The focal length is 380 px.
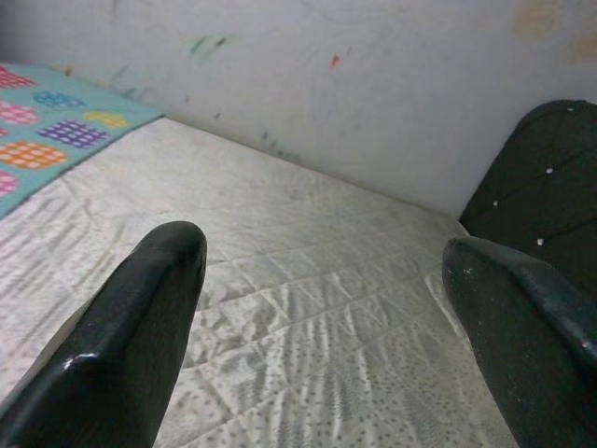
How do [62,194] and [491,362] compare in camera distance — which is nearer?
[491,362]

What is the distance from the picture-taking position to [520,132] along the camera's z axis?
1.352 meters

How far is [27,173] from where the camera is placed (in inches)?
31.61

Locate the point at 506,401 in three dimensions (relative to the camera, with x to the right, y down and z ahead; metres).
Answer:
(0.040, 0.036, 0.076)

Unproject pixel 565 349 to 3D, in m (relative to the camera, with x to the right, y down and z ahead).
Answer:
(0.042, 0.020, 0.061)

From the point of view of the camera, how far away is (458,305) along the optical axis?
0.312ft

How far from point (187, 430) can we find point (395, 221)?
3.252 feet

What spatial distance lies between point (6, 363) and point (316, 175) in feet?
3.582

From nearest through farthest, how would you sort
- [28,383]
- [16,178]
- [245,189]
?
[28,383]
[16,178]
[245,189]

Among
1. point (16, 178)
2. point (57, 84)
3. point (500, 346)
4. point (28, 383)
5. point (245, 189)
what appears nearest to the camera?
point (28, 383)

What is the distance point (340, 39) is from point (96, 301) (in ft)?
4.555

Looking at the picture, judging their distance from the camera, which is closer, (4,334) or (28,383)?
(28,383)

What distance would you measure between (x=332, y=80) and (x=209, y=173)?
1.874 feet

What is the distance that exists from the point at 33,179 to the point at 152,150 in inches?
14.09

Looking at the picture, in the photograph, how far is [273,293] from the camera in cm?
75.1

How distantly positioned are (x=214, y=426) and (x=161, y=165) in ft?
2.463

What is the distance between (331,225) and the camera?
1105 mm

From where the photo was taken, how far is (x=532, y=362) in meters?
0.068

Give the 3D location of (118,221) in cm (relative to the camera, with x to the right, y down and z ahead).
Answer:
(-37.9, -0.2, 77.1)

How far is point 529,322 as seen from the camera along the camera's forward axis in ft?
0.226

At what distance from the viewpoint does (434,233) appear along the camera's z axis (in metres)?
1.334

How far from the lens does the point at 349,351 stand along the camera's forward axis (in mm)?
688

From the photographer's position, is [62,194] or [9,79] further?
[9,79]
